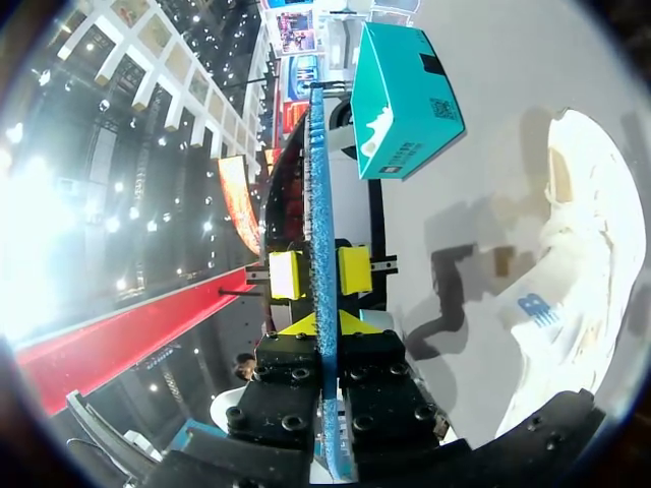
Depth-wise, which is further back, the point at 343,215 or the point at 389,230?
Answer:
The point at 343,215
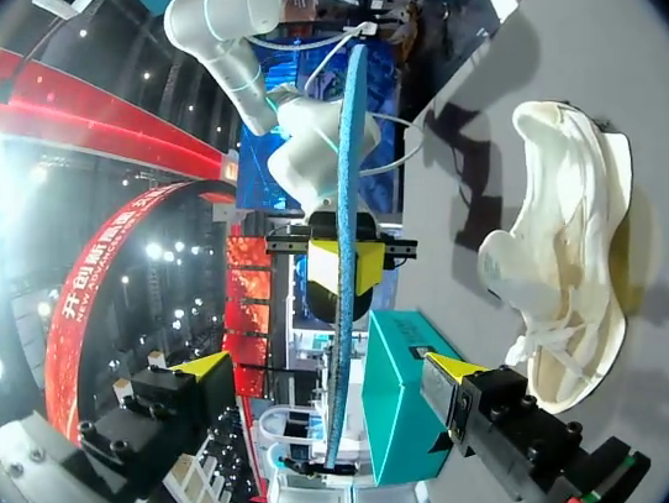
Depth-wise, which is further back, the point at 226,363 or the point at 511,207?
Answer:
The point at 511,207
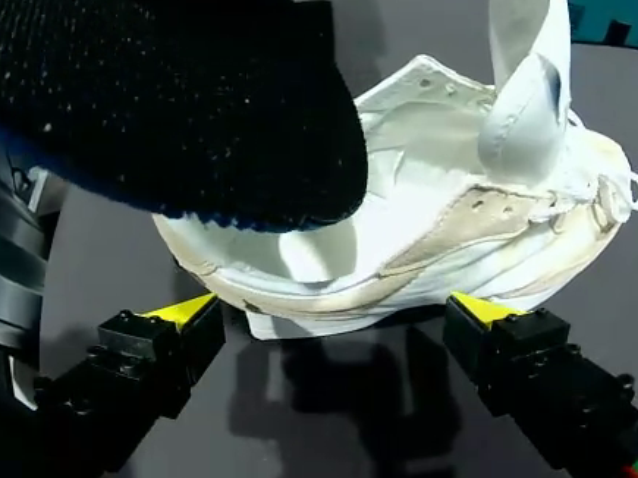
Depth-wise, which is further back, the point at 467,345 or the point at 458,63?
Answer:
The point at 458,63
